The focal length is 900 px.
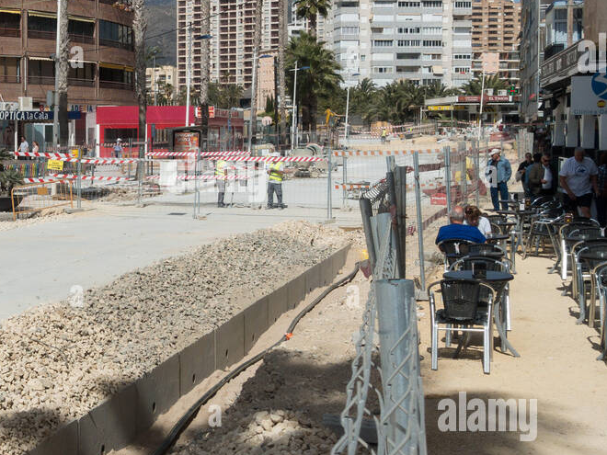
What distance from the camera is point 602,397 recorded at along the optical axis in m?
8.47

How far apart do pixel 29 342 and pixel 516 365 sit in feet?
16.6

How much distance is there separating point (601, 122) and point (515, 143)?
116ft

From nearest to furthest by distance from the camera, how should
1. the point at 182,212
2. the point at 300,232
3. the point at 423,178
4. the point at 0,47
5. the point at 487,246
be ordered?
1. the point at 487,246
2. the point at 300,232
3. the point at 182,212
4. the point at 423,178
5. the point at 0,47

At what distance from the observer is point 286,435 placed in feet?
23.5

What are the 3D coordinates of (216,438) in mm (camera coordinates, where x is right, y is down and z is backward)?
(-771, 1867, -7887)

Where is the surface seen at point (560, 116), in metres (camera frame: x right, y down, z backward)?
(11.32, -4.94, -41.05)

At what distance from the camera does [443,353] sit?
1045 cm

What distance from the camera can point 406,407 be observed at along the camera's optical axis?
3494 millimetres

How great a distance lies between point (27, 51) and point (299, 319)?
47.0 metres

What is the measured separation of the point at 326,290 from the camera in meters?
15.6

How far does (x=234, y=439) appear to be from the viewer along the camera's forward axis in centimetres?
741

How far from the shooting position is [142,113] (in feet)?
132

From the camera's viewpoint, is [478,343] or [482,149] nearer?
[478,343]

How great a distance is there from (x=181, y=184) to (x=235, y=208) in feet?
18.1

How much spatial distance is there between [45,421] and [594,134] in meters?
25.8

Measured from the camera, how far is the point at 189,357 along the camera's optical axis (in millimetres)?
9966

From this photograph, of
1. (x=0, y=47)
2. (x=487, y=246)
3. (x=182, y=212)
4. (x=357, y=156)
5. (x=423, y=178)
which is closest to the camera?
(x=487, y=246)

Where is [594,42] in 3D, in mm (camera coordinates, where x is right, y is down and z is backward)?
(5280, -3379, -16948)

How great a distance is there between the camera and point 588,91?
1642 cm

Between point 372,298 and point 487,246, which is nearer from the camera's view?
point 372,298

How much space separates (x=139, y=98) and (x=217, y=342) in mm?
30663

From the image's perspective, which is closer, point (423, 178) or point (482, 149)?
point (423, 178)
